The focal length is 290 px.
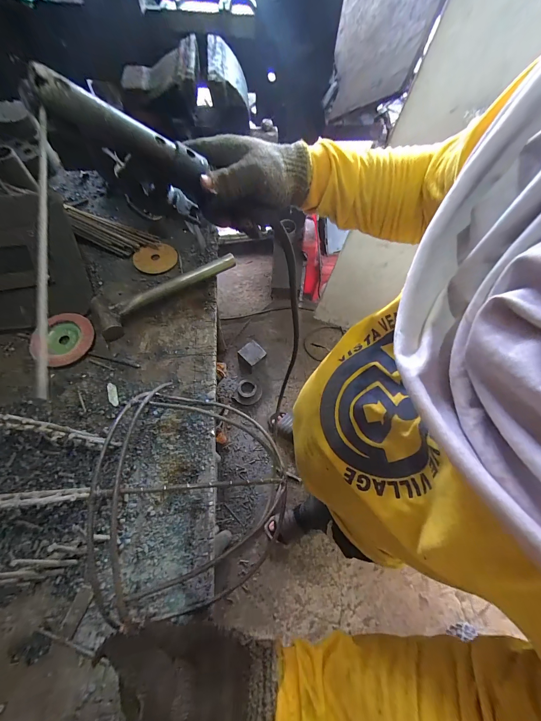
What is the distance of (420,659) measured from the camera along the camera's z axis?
25.0 centimetres

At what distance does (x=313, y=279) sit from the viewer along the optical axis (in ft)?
4.88

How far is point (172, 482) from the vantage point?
1.193 feet

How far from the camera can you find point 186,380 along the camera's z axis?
1.411 feet

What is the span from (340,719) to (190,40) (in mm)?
788

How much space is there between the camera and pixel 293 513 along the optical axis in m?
1.10

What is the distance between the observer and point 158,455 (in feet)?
1.25

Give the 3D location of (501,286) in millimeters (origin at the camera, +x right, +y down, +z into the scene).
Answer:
(124, -40, 155)

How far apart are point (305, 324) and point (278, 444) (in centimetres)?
61.1

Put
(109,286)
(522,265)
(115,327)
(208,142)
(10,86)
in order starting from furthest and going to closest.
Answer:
(10,86), (109,286), (115,327), (208,142), (522,265)

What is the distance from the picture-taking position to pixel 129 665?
243 mm

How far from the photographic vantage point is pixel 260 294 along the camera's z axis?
1.53 metres

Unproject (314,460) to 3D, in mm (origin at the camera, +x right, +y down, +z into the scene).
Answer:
(51, 116, 336)

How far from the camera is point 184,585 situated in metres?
0.32

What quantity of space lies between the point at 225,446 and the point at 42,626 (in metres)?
0.90

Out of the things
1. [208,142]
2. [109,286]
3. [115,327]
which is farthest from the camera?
[109,286]

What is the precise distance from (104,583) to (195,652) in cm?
13.1

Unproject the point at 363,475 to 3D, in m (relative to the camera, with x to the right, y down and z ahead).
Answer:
(0.088, 0.108, 0.273)

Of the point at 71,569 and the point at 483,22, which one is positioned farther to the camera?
the point at 483,22

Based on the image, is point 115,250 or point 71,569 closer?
point 71,569

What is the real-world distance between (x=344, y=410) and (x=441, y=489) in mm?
118

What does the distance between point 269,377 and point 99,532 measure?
103.0 cm

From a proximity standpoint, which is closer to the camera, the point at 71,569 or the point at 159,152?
the point at 159,152
